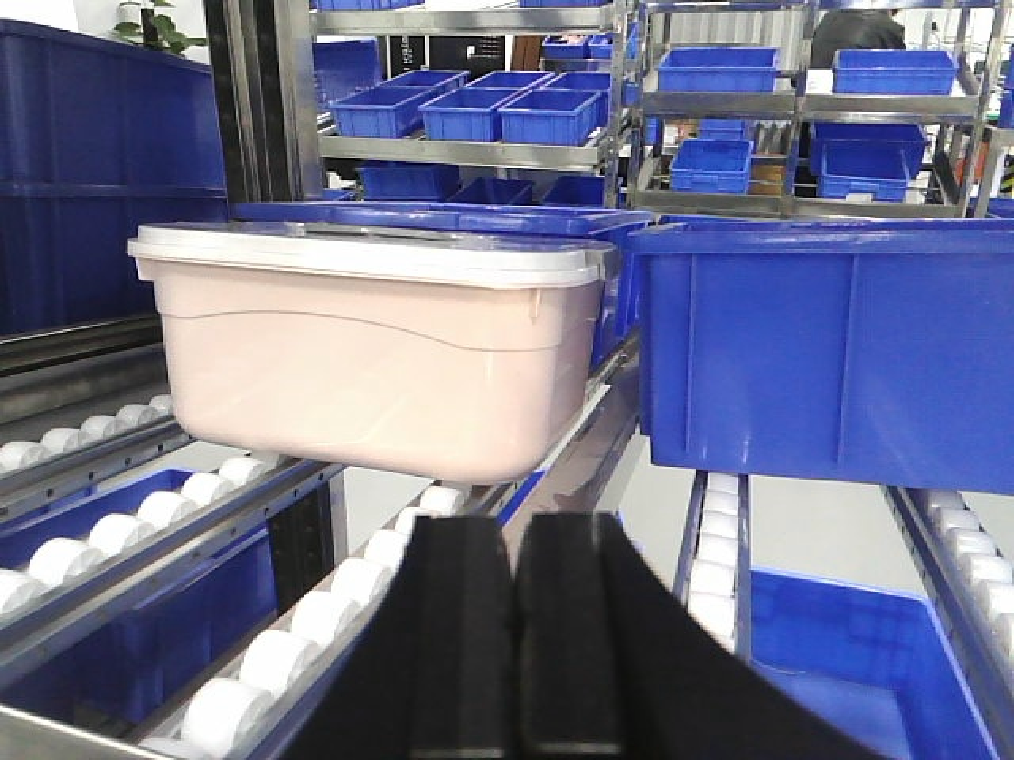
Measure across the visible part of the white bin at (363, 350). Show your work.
True size ≈ 28.9 cm
Opposite edges: (163, 336), (588, 366)
Size in the image = sqrt((588 - 163)^2 + (366 - 336)^2) = 426 px
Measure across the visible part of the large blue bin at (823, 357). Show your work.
True size ≈ 16.6 cm
Opposite edges: (823, 228), (823, 478)
Size in the image = 478 - 228 = 250 px
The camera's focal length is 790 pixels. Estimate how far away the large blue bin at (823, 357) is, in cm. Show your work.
Depth = focal length * true size / size in the image = 790 * 16.6 / 250 = 52.5 cm
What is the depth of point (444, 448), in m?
0.488
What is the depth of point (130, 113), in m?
0.845
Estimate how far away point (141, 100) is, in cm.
85.4
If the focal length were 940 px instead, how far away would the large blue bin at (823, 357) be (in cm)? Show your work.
Depth = focal length * true size / size in the image = 940 * 16.6 / 250 = 62.4 cm
